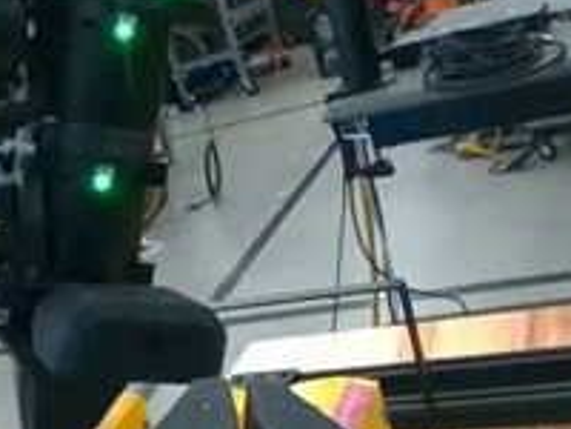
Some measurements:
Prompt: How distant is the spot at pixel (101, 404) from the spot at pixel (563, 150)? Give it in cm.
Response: 390.6cm

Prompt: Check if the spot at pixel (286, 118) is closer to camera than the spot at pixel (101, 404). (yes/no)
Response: no

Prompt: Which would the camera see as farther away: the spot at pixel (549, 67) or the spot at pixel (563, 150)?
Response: the spot at pixel (563, 150)

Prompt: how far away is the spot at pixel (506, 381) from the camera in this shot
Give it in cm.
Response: 68.6cm

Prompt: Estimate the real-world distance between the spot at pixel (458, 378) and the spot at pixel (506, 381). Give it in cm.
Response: 3.4cm

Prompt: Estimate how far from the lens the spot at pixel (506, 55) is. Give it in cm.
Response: 108.9cm

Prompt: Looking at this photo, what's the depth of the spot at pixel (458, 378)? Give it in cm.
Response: 70.0cm

